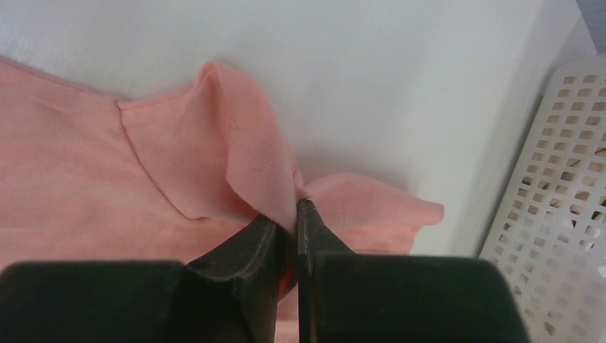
- TCP to the basket at (x=558, y=201) along tool axis (inches): 2
- fingertip distance (the pink cloth at (x=251, y=158)) (inches): 1
